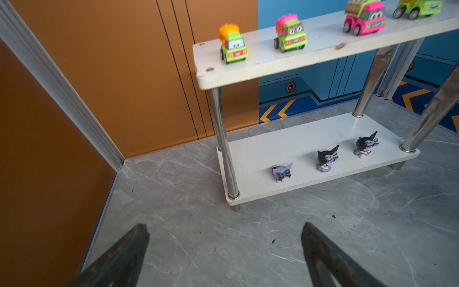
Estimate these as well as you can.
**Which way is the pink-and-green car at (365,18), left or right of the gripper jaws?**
Right

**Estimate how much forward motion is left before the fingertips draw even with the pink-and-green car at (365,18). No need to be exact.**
7 in

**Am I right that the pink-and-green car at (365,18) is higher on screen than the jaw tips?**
Yes

